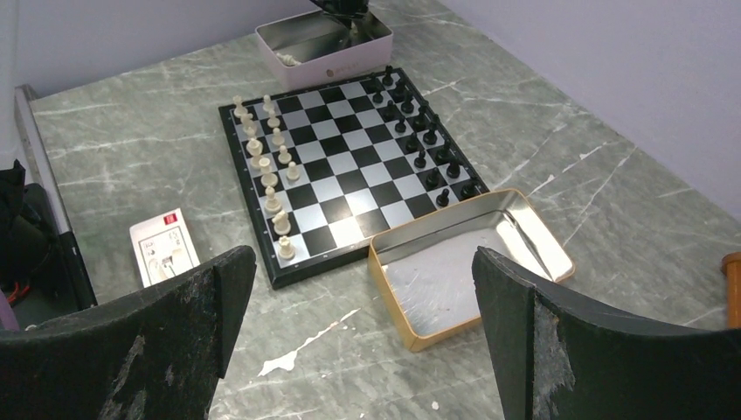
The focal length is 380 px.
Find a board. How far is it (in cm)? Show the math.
Pixel: (361, 192)
Edges: (244, 199), (450, 136)
Apparent size = √((450 − 244)² + (199 − 136)²) = 215 px
Real size ≈ 28.1 cm
Depth = focal length × real size ÷ apparent size = 380 × 28.1 ÷ 215 = 49.7 cm
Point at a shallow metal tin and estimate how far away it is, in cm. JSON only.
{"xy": [420, 255], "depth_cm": 43.3}
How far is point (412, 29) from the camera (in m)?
0.69
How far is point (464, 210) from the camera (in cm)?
43.0
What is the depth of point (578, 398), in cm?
7.2
